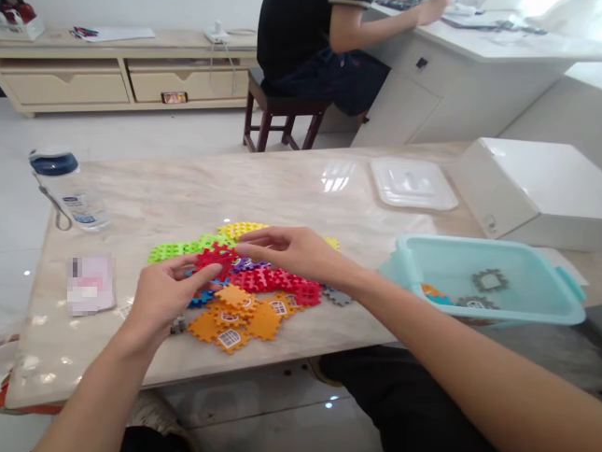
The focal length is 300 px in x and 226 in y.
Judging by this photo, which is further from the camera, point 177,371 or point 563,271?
point 563,271

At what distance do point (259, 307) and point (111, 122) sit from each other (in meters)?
1.737

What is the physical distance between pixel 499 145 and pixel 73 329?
1046mm

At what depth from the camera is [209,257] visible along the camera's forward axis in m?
0.360

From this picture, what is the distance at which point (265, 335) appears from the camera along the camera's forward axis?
1.500 ft

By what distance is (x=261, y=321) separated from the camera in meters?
0.468

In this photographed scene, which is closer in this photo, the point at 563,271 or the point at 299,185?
the point at 563,271

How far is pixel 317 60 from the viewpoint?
1.087 metres

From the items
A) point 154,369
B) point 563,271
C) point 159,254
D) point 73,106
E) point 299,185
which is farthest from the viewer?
point 73,106

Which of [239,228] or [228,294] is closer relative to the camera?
[228,294]

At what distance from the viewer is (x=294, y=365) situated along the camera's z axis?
0.843 m

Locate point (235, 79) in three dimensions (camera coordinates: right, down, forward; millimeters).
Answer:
(-374, -1057, 1689)

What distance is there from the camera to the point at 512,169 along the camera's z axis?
78.0 centimetres

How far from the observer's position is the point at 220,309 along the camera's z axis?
18.34 inches

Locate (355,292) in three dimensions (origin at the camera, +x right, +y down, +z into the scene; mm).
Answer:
(55, 94, 325)

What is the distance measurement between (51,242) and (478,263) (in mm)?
862

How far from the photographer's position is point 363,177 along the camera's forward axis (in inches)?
34.44

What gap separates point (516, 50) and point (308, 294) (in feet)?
3.465

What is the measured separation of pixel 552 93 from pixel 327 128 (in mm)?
808

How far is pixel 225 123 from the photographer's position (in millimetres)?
1708

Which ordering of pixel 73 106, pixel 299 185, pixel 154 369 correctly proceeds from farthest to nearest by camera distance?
pixel 73 106 → pixel 299 185 → pixel 154 369

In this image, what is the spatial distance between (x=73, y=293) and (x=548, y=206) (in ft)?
2.996

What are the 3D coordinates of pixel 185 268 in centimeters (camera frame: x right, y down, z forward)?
(-15.1, 7.3, 36.0)
